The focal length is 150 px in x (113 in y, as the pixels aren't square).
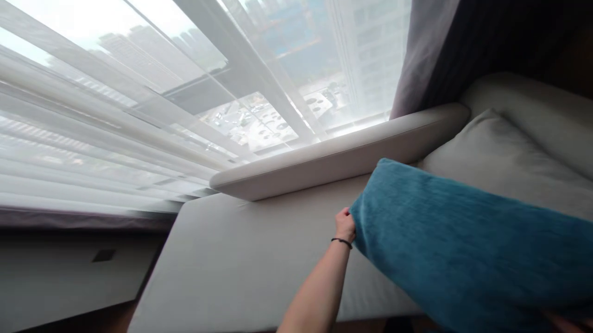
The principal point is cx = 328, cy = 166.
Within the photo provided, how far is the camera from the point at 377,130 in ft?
1.933

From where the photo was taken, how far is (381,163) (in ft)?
1.438

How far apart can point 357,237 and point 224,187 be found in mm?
716

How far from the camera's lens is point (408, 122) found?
59.2 cm

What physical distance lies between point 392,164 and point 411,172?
62mm

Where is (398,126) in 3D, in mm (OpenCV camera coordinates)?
(281, -210, 593)

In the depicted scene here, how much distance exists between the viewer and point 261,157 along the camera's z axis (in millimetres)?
896

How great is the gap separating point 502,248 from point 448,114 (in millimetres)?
632

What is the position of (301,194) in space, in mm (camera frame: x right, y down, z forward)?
(-151, 214, 868)

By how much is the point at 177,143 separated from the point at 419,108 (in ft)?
3.345

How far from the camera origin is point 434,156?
57.6cm

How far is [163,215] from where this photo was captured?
133.8 cm

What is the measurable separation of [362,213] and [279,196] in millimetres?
621

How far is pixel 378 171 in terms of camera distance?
1.378 ft

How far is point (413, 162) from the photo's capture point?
2.515 feet

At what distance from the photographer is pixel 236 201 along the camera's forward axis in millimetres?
932

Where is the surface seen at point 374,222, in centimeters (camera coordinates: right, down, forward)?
(11.3, 18.2, 36.2)
